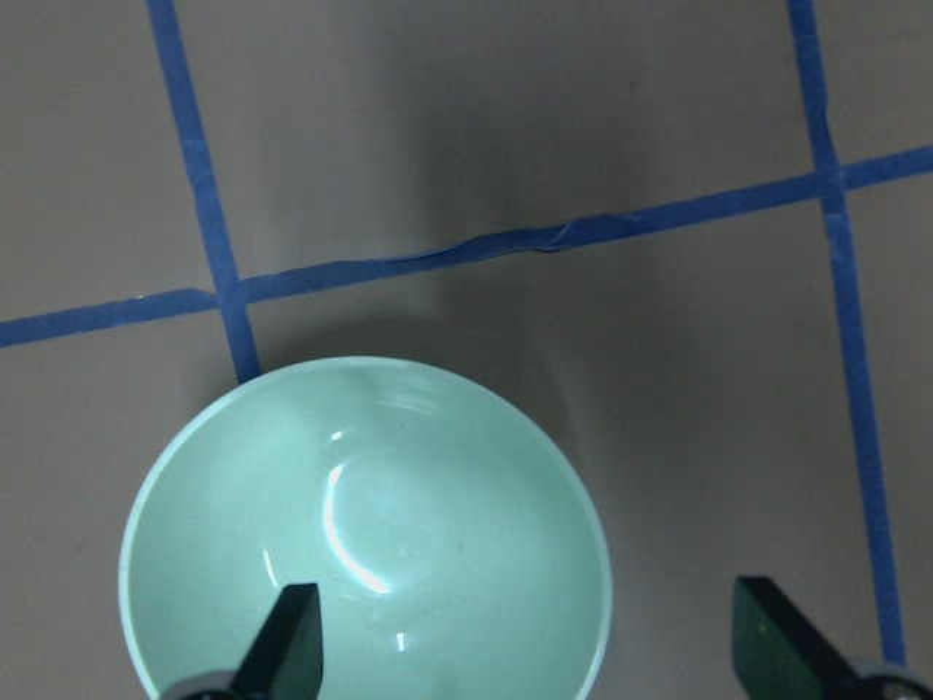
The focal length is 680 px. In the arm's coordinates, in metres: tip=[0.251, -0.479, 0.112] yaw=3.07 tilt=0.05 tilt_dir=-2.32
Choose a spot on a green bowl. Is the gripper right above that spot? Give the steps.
Green bowl: pixel (376, 480)
Spot straight below the gripper: (497, 487)
Offset right in the image ≈ -0.045 m
Offset up in the image ≈ 0.002 m
Image right, in the arm's axes = (cos(yaw), sin(yaw)) = (cos(3.07), sin(3.07)) = (-0.997, 0.072)
Image up, in the arm's axes = (-sin(yaw), cos(yaw)) = (-0.072, -0.997)
Move = offset right × image right + offset up × image up = -0.045 × (-0.997, 0.072) + 0.002 × (-0.072, -0.997) = (0.045, -0.005) m
New position = tip + move = (0.251, -0.479) + (0.045, -0.005) = (0.296, -0.484) m
Distance to move = √(0.045² + (-0.005)²) = 0.045 m
Lined up (within 0.02 m)? 0.045 ≥ 0.02, so no
